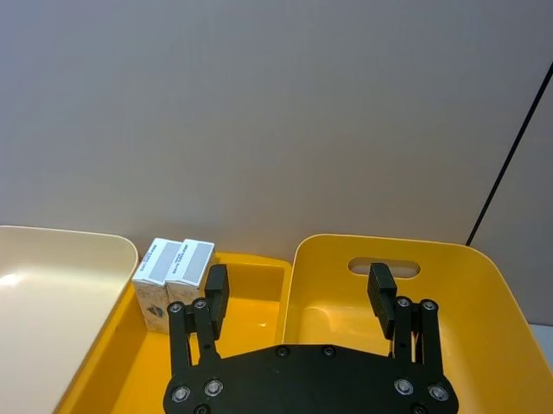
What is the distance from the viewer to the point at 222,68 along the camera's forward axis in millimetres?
276

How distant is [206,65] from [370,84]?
13.3cm

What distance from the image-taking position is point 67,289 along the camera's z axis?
1.491 feet

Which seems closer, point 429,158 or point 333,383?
point 333,383

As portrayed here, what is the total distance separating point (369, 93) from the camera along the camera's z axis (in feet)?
0.897

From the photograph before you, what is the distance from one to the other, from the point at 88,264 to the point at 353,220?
0.356 metres

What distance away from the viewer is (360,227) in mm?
365

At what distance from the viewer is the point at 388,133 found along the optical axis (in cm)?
29.2

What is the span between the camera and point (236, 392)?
4.18 inches

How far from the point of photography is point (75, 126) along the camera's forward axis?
33.1cm

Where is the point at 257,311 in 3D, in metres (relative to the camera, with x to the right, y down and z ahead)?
(-0.025, 0.132, 0.428)

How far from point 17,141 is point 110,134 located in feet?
0.362

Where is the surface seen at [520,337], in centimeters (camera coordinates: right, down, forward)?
(20.9, 11.3, 29.0)

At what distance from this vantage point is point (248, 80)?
280 mm

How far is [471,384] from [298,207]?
0.846ft

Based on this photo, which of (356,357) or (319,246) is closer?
(356,357)

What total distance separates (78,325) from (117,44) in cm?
33.4

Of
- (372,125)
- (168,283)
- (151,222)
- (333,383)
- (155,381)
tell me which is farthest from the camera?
(151,222)

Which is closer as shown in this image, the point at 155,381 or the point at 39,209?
the point at 155,381

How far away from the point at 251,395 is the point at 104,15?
0.955 feet

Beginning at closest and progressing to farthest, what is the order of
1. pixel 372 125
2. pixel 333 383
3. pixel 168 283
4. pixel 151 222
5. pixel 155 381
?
1. pixel 333 383
2. pixel 372 125
3. pixel 168 283
4. pixel 155 381
5. pixel 151 222

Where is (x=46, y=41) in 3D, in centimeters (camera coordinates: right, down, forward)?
(-19.4, -13.9, 28.1)

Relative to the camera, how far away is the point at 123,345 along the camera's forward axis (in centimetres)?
35.3
